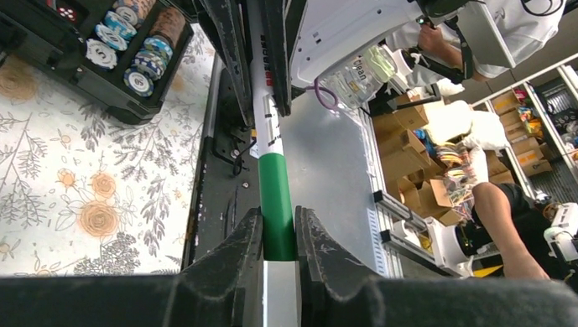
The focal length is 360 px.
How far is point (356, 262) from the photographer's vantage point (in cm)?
8.8

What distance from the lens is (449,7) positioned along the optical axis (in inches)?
17.02

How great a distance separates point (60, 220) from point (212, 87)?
34.7cm

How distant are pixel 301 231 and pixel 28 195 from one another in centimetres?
35.2

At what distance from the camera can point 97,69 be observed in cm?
40.7

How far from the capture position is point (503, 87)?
3916 mm

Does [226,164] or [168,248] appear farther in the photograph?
[226,164]

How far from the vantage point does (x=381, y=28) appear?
1.526ft

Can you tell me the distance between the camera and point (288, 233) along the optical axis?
128 millimetres

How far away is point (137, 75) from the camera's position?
45.4cm

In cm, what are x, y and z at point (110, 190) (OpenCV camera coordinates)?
(-20.6, 3.2, 41.3)

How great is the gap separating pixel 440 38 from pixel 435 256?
31.65 inches

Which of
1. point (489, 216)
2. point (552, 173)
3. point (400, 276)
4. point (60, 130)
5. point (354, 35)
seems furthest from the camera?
point (552, 173)

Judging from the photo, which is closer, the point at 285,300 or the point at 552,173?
the point at 285,300

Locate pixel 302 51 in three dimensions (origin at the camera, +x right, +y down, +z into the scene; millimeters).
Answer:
(19, -158, 511)

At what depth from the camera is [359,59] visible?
93.5 centimetres

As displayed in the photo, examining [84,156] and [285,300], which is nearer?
[84,156]

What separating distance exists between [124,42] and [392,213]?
2.499 ft

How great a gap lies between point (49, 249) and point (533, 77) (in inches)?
177.54

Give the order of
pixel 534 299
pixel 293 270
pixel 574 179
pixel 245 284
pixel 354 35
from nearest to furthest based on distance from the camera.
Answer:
pixel 534 299 → pixel 245 284 → pixel 354 35 → pixel 293 270 → pixel 574 179

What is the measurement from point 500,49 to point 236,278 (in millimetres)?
1180

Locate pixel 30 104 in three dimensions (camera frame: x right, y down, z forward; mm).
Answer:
(-280, -64, 388)

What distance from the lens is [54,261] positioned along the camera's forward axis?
0.341m
